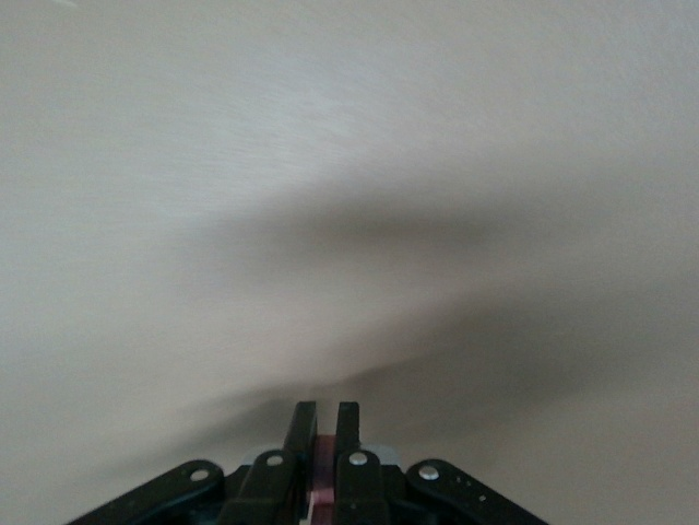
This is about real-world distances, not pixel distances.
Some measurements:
Prompt: Next, the distance between the spot at x=45, y=475 and the spot at x=379, y=366.
Response: 152 millimetres

Prompt: The spot at x=666, y=96: less than 300 millimetres from camera? Yes or no?
Response: yes

Prompt: So how far is the spot at x=582, y=50 from the spot at x=119, y=485?
Response: 255 millimetres

Prompt: Guess how far the spot at x=582, y=50 is from the lens.
Response: 152 millimetres

Prompt: I'm wondering how far the spot at x=185, y=194 is from the spot at x=31, y=342.
Response: 90 millimetres

Prompt: How far into the scene is the spot at x=119, y=485, counting from the camera?
Response: 182 millimetres

Prompt: depth from camera for the spot at x=45, y=475
Response: 181 millimetres

